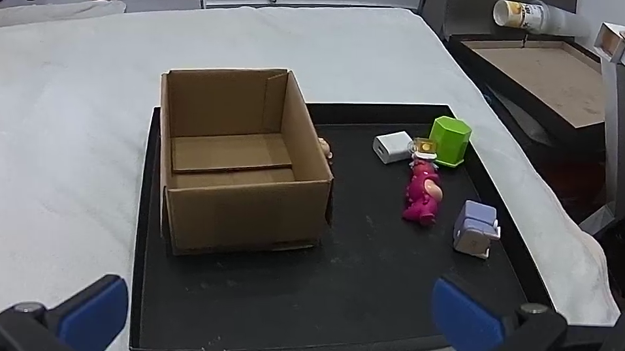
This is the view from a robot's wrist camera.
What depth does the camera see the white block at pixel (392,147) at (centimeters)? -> roughly 61 centimeters
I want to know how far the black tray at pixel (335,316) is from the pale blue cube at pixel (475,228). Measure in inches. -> roughly 7 inches
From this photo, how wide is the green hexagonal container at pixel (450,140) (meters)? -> roughly 0.05 meters
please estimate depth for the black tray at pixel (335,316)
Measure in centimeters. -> roughly 45 centimeters
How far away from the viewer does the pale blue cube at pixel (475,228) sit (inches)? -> roughly 19 inches
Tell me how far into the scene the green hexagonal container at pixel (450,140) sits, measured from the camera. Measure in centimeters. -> roughly 59 centimeters
